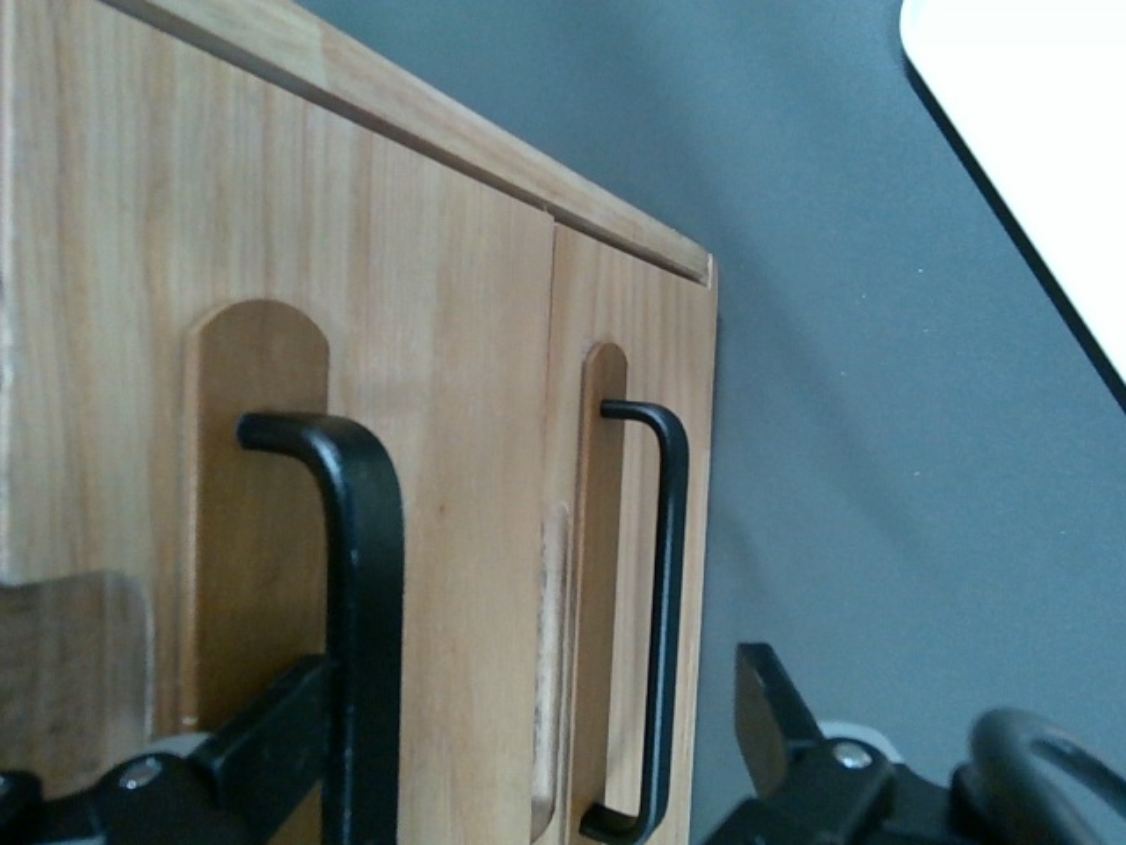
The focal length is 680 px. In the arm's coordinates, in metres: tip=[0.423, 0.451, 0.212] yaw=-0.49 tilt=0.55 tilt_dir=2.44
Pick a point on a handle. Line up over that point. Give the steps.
Handle: at (658, 756)
Spot straight below the gripper: (528, 656)
Gap right in the picture ≈ -0.014 m (measured parallel to the ground, though from here the point appears right of the landing spot)
Gap up in the picture ≈ -0.073 m
Picture right, in the arm's axes = (cos(yaw), sin(yaw)) = (cos(-0.49), sin(-0.49)) = (0.882, -0.471)
Picture up, in the arm's axes = (-sin(yaw), cos(yaw)) = (0.471, 0.882)
Move = gap right × picture right + gap up × picture up = -0.014 × (0.882, -0.471) + (-0.073) × (0.471, 0.882) = (-0.047, -0.058) m
Goal = tip + move = (0.423, 0.451) + (-0.047, -0.058) = (0.376, 0.393) m
Length of the move = √((-0.047)² + (-0.058)²) = 0.075 m
Lined up before the move (within 0.02 m)? 0.075 ≥ 0.02, so no
